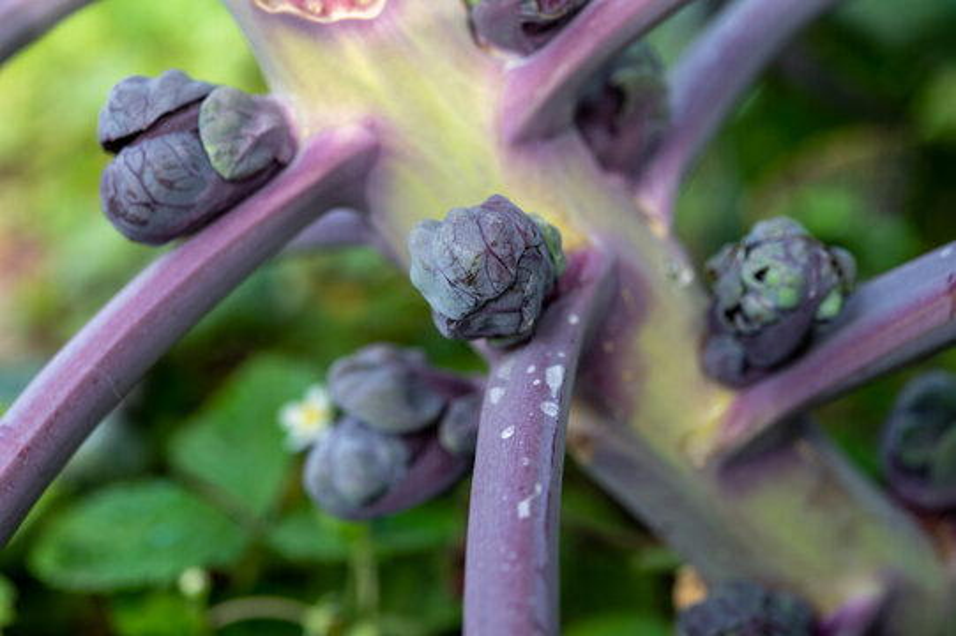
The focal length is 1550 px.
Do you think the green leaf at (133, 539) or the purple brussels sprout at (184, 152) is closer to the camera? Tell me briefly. The nearer one is the purple brussels sprout.
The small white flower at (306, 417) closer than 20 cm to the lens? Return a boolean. false
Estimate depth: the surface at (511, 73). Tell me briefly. It's roughly 25.6 cm from the lens.
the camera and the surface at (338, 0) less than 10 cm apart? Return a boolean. false
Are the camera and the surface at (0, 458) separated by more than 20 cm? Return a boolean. true
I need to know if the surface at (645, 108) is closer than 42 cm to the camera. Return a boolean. true
